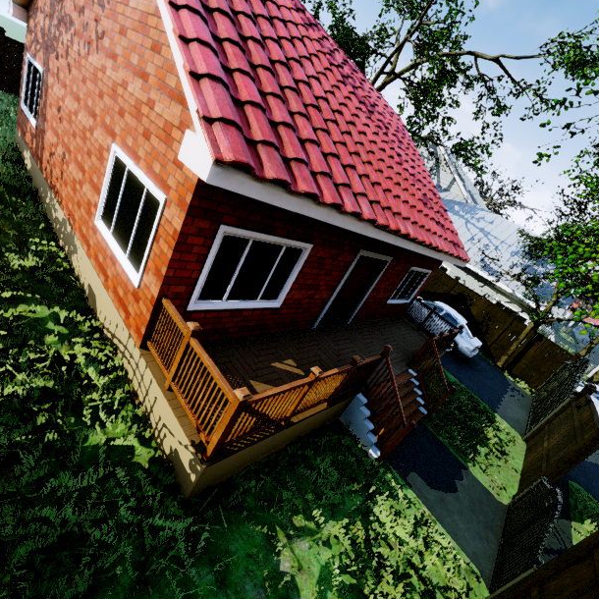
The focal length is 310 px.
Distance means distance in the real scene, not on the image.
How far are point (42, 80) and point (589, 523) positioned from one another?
17537mm

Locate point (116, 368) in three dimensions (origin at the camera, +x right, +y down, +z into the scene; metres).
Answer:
(-2.74, 1.04, 4.71)

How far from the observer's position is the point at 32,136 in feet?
27.3

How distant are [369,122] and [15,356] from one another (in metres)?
8.38

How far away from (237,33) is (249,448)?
537 centimetres

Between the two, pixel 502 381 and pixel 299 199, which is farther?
pixel 502 381

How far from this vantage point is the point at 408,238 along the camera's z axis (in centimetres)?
658

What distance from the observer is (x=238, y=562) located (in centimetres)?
355

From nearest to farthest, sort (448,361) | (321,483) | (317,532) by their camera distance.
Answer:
(317,532), (321,483), (448,361)

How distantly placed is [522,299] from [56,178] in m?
20.0

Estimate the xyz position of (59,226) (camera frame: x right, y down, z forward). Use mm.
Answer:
(-5246, -1599, 6928)

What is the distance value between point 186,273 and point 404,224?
14.3 ft

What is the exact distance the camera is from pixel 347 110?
659cm

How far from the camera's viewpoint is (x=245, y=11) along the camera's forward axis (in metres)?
4.55

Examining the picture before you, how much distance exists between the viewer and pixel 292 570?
3.73m

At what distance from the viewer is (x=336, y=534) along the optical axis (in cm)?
438

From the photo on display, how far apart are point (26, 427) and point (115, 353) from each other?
1.64 m

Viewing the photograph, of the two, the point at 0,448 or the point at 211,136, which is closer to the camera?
the point at 211,136

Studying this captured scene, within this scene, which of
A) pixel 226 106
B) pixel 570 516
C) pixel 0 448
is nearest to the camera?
pixel 226 106

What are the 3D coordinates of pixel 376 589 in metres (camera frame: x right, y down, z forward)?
(1.01, 3.78, 4.04)

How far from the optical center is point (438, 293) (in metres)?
18.1

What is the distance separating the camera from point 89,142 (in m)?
5.71

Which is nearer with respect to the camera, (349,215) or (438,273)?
(349,215)
